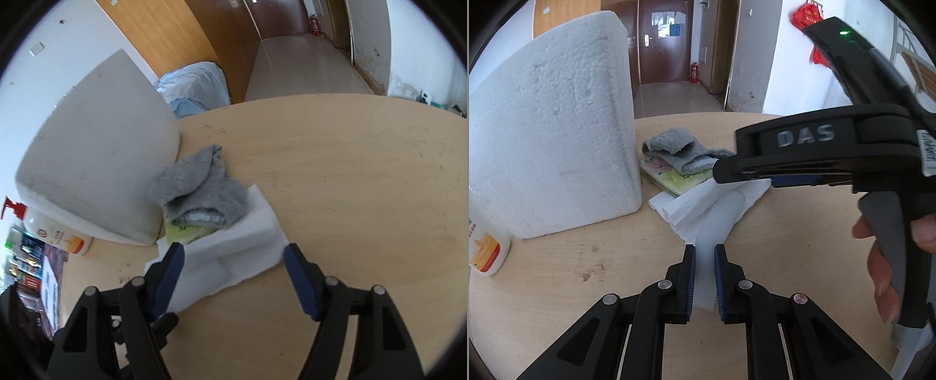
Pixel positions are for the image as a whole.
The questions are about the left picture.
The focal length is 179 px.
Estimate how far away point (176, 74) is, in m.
1.086
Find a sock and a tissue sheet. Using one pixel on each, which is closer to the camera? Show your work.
Sock: at (201, 190), depth ≈ 14.9 cm
Tissue sheet: at (233, 242), depth ≈ 12.1 cm
Compare the depths: 12.1 < 14.9
Closer to the camera: tissue sheet
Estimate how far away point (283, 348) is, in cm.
9.1
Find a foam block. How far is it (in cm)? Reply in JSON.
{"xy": [96, 164], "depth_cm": 11.1}
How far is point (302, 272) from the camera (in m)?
0.080
